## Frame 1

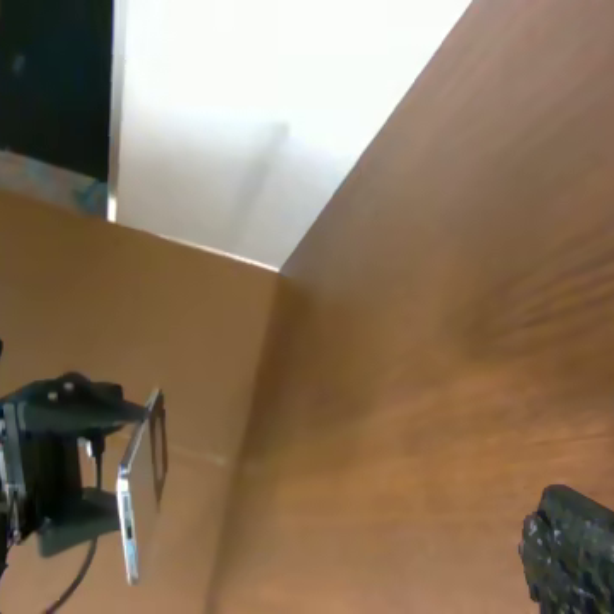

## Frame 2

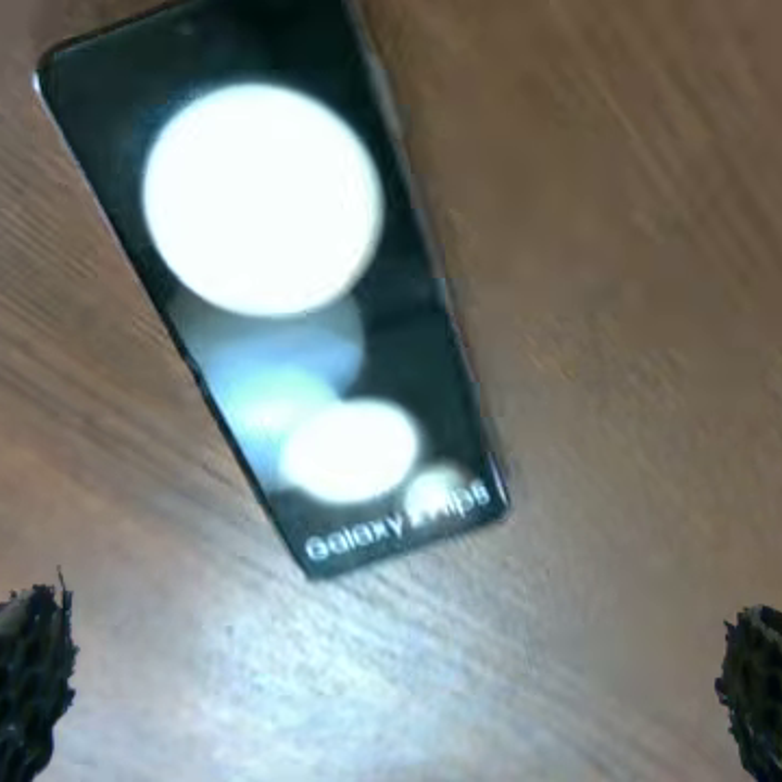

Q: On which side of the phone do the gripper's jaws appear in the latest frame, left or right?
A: right
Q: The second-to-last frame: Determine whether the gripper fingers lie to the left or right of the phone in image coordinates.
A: right
